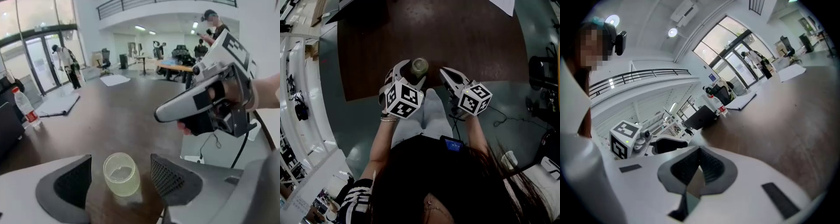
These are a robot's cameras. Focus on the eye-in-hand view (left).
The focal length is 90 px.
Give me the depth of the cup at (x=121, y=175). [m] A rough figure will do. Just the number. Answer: 0.20
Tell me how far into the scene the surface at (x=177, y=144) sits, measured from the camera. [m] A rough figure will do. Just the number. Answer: 0.29
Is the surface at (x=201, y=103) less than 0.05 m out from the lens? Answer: no
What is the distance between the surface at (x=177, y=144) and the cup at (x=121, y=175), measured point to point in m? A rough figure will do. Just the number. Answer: 0.19
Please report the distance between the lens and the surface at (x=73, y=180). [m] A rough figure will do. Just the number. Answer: 0.06
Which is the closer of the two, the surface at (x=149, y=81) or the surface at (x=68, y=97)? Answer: surface at (x=68, y=97)
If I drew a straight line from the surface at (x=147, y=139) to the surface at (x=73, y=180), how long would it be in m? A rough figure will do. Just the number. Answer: 0.26
